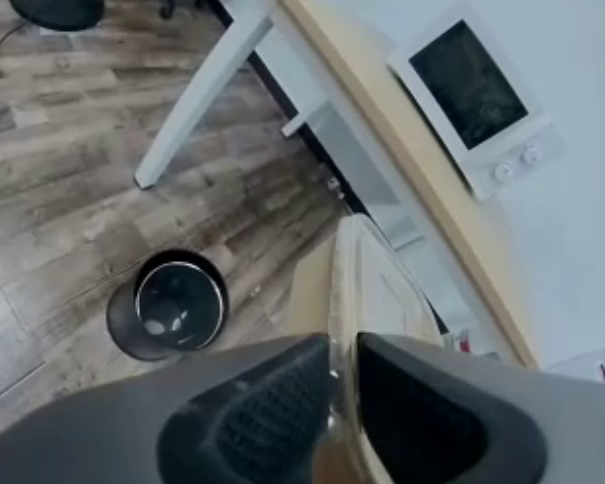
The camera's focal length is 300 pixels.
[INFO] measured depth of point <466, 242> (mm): 499
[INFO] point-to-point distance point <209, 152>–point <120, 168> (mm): 423
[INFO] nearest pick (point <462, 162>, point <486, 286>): point <486, 286>
